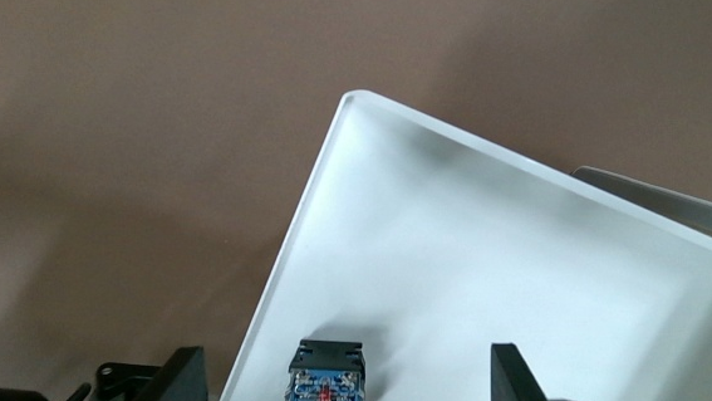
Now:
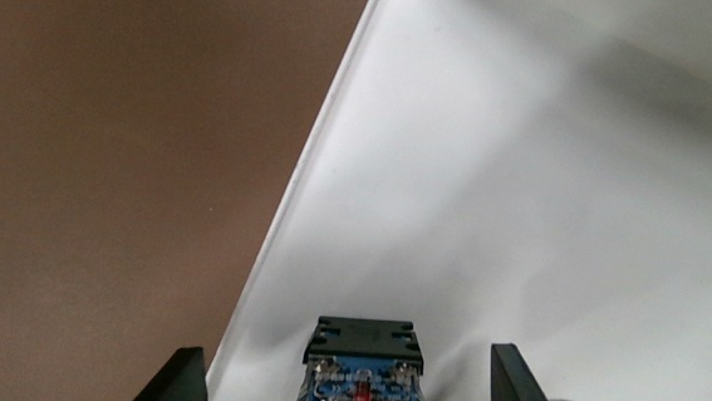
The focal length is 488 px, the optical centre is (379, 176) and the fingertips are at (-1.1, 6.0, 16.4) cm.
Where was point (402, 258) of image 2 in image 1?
[356, 302]
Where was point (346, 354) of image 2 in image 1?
[314, 368]
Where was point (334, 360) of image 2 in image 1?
[306, 371]
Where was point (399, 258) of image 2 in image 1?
[354, 302]
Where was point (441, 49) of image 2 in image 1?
[375, 167]
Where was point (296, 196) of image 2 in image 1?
[282, 265]
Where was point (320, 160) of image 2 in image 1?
[297, 241]
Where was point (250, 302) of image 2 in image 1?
[255, 330]
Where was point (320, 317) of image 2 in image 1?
[301, 340]
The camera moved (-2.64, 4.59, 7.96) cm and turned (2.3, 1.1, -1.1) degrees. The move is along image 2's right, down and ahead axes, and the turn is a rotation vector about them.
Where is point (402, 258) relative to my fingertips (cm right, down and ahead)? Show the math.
In image 1: (356, 302)
Lens distortion: small
With the camera's turn undone = (356, 302) rotated by (-2.3, -1.1, 1.1) degrees = (344, 323)
Shift in y = 323 - 258 = 65 px
Pixels from centre = 323 - 176 = 147 px
Depth = (focal length * move down - pixels from centre * move ahead) / shift = (488 * 4.59 - 147 * 7.96) / 65 = (2239.92 - 1170.12) / 65 = 1069.8 / 65 = 16.5 cm
Right of the camera = (x - centre x) * depth / focal length = (402 - 379) * 16.5 / 488 = 0.8 cm
Down from the camera = (y - centre y) * depth / focal length = (258 - 176) * 16.5 / 488 = 2.8 cm
Offset = (right, down, depth) - fingertips = (0.8, 2.8, 16.5) - (-1.1, 6.0, 16.4) = (1.9, -3.2, 0.1) cm
Between the fingers? no
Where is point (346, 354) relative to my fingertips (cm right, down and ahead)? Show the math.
In image 1: (314, 368)
Lens distortion: small
With the camera's turn undone = (314, 368) rotated by (-2.3, -1.1, 1.1) degrees = (299, 390)
Shift in x = 299 - 346 = -47 px
Pixels from centre = 299 - 379 = -80 px
Depth = (focal length * move right - pixels from centre * move ahead) / shift = (488 * (-2.64) - (-80) * 7.96) / (-47) = (-1288.32 - (-636.8)) / (-47) = -651.52 / (-47) = 13.9 cm
Right of the camera = (x - centre x) * depth / focal length = (346 - 379) * 13.9 / 488 = -0.9 cm
Down from the camera = (y - centre y) * depth / focal length = (354 - 176) * 13.9 / 488 = 5.1 cm
Offset = (right, down, depth) - fingertips = (-0.9, 5.1, 13.9) - (-1.1, 6.0, 16.4) = (0.2, -0.9, -2.5) cm
Between the fingers? maybe
